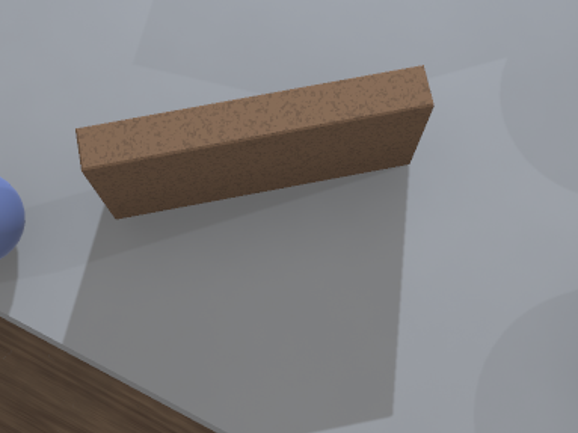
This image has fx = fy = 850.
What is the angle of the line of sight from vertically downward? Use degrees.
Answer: 16
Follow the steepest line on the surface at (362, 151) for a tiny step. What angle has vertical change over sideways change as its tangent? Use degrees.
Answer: 90
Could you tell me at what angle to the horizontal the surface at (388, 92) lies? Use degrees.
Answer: 0
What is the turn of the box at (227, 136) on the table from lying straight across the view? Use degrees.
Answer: 11
